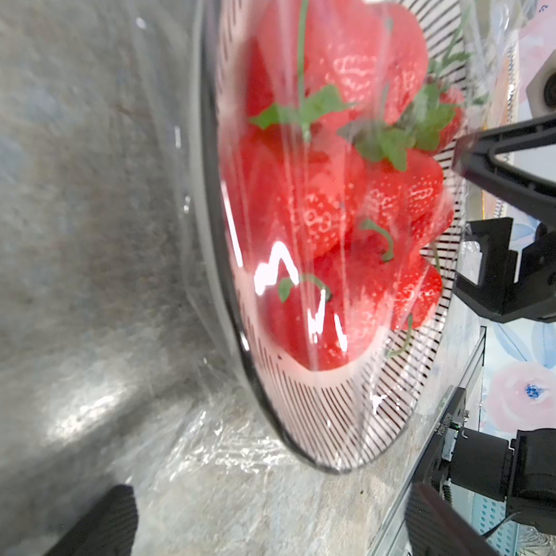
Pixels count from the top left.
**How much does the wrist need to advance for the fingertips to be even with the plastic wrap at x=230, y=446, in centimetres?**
2.8 centimetres

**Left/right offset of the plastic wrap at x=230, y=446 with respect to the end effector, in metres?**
0.016 metres to the left

